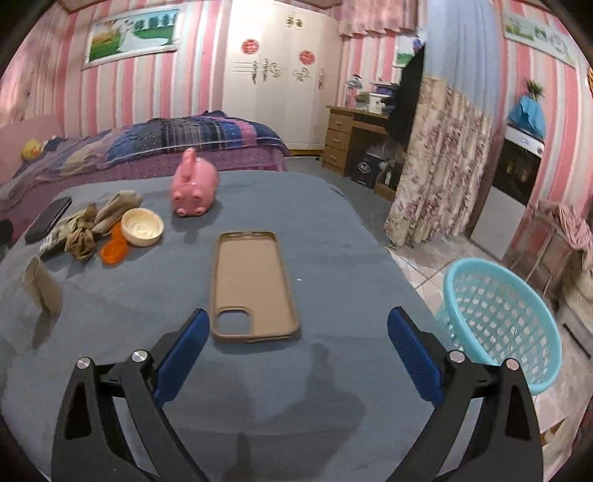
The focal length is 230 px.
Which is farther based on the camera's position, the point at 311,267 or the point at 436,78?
the point at 436,78

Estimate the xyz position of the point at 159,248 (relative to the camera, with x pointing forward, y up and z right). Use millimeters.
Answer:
(250, -6, -173)

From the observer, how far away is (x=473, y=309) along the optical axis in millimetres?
321

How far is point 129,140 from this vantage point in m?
0.886

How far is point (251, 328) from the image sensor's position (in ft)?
0.591

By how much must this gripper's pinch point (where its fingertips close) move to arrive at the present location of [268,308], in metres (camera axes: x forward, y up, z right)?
(0.070, -0.022, -0.027)

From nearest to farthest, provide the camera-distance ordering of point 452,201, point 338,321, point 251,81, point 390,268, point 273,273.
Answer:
point 338,321, point 273,273, point 390,268, point 452,201, point 251,81

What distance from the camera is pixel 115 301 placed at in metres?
0.171

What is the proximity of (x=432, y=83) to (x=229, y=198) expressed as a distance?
1047 millimetres

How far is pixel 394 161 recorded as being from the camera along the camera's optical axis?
182.1 cm

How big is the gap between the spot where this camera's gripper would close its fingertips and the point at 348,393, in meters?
0.083

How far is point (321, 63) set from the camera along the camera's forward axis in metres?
2.298

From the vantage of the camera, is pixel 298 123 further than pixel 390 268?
Yes

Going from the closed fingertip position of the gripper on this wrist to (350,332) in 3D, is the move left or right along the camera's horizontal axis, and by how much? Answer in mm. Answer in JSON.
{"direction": "right", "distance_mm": 46}

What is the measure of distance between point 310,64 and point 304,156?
4.249 ft

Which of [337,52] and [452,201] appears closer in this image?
[452,201]

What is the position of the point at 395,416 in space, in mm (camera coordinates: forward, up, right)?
(121, -128, 73)

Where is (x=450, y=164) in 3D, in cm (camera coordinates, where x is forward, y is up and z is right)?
(99.1, 43.3, 84.1)

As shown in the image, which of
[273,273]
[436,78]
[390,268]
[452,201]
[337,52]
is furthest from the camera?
[337,52]

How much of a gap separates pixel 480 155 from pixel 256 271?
158.2 cm

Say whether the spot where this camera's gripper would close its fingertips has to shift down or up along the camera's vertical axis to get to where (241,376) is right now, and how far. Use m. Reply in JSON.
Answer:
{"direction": "down", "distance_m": 0.061}

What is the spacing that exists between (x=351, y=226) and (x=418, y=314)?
0.171 m

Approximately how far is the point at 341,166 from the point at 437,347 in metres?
2.428

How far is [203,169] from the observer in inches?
12.12

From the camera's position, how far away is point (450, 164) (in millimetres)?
989

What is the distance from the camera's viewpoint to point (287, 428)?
114mm

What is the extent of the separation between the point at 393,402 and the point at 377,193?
208.2cm
